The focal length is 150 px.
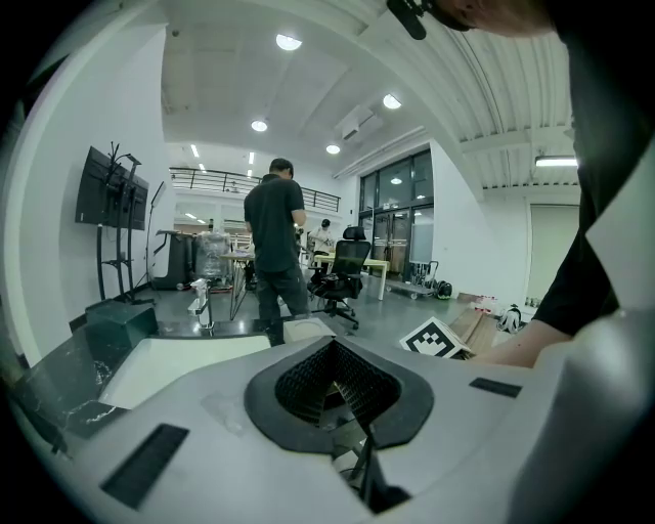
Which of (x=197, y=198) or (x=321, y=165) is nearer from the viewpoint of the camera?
(x=197, y=198)

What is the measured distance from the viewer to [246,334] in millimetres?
465

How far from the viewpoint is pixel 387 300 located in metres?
2.84

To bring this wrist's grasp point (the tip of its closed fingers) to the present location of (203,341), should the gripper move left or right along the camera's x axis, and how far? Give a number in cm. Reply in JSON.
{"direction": "left", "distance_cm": 41.0}

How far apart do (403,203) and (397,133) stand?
232.1 cm

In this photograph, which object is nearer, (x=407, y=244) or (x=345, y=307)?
(x=345, y=307)

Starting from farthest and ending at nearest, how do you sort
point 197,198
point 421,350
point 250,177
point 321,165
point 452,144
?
point 321,165 > point 250,177 > point 197,198 > point 452,144 > point 421,350

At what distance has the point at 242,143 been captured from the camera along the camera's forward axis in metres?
4.39

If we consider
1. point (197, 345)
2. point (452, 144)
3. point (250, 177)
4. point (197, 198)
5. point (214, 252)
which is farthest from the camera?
point (250, 177)

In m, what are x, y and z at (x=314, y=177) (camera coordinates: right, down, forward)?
(-0.689, -3.596, 6.094)

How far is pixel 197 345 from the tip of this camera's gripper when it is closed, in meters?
0.52

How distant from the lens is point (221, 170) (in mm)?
4654

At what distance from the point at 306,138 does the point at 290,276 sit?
6.11 m

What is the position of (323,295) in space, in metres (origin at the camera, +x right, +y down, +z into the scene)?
(-0.068, 0.330, 1.496)

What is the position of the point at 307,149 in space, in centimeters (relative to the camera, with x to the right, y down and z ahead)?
(-93.8, -450.5, 539.0)

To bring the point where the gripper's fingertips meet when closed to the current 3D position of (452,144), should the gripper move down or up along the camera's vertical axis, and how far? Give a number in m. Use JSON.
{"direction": "up", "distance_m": 1.506}

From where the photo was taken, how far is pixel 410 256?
451.4 centimetres

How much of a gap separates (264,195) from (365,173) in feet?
19.82

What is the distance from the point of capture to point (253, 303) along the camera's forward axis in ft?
7.04

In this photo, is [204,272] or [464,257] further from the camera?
[464,257]

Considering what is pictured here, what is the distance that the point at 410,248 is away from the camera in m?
4.50

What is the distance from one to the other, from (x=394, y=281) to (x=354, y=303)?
219.2 centimetres

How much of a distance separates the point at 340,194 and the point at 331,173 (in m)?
1.07

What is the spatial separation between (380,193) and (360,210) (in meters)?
1.10

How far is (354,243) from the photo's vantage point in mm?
1919

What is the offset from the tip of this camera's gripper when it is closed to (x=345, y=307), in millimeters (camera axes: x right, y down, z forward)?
(181, 544, 1848)

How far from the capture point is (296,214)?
954mm
